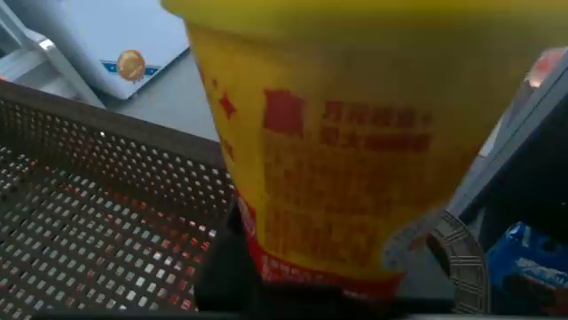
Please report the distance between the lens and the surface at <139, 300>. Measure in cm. It's 20.9 centimeters away.
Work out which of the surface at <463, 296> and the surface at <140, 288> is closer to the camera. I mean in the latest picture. The surface at <463, 296> is closer.
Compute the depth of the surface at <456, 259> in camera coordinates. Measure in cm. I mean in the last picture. Depth: 14.8 centimeters.
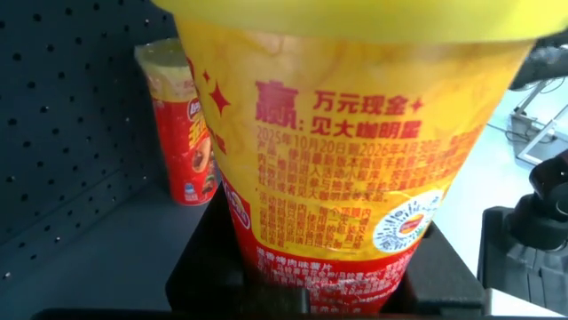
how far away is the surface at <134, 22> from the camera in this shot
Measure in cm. Estimated at 29.2 centimeters.
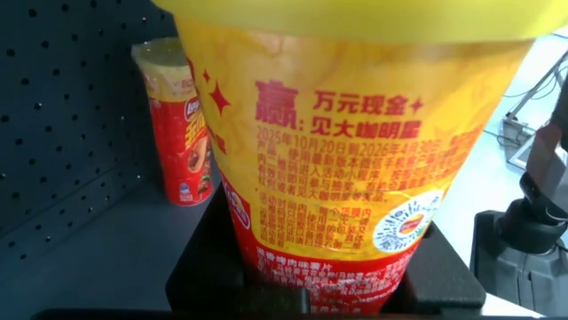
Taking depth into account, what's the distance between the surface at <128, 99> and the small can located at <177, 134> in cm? 7.8 centimeters or so.
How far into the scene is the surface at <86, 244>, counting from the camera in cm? That's 32.2 centimeters.
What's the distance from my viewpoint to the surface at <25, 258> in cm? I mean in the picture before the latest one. Looks like 28.0 centimeters.
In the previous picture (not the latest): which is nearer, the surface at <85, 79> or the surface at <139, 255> The surface at <85, 79> is the nearer one.
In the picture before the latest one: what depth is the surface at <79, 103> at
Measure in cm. Estimated at 27.4 centimeters.
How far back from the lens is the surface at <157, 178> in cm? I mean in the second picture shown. Close to 41.3 centimeters.
